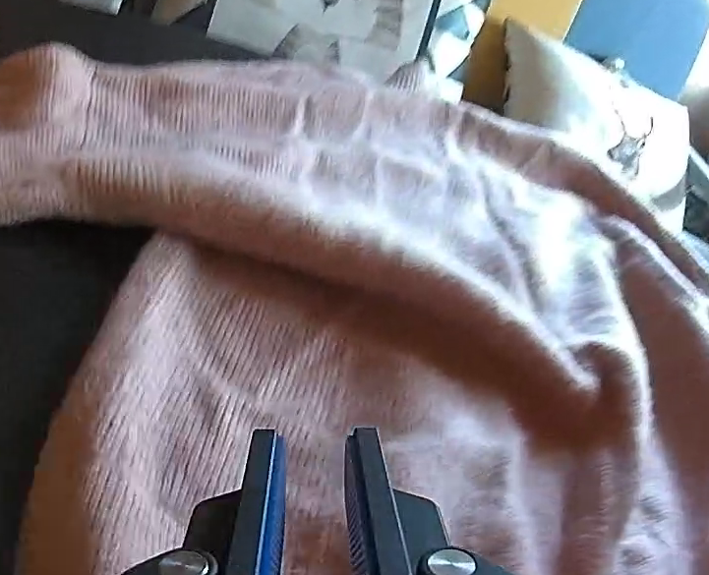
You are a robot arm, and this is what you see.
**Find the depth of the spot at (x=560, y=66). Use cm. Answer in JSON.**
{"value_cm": 98.0}

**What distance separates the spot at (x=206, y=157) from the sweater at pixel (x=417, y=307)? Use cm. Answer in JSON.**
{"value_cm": 14.2}

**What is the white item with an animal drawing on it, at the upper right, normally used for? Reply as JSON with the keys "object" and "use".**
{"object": "cushion", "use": "resting or leaning on for comfort"}

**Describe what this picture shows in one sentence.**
A two-jawed gripper points at a rumpled pink knitted garment lying on a dark surface, with a white patterned cushion in the background.

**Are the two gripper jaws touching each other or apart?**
Apart

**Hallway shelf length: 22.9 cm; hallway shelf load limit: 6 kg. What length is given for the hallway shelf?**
22.9 cm

